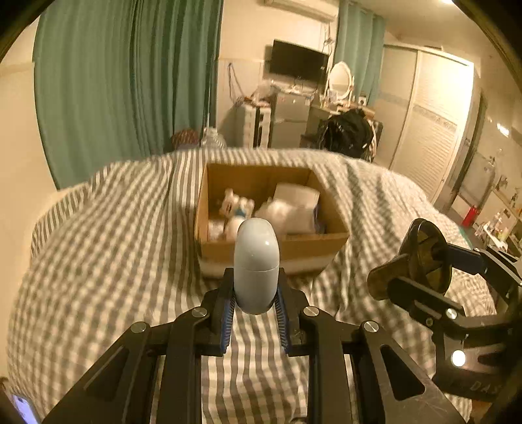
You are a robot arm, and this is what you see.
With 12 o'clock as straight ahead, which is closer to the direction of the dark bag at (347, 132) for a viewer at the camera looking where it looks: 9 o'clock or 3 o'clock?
3 o'clock
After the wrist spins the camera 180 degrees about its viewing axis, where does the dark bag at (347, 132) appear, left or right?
left
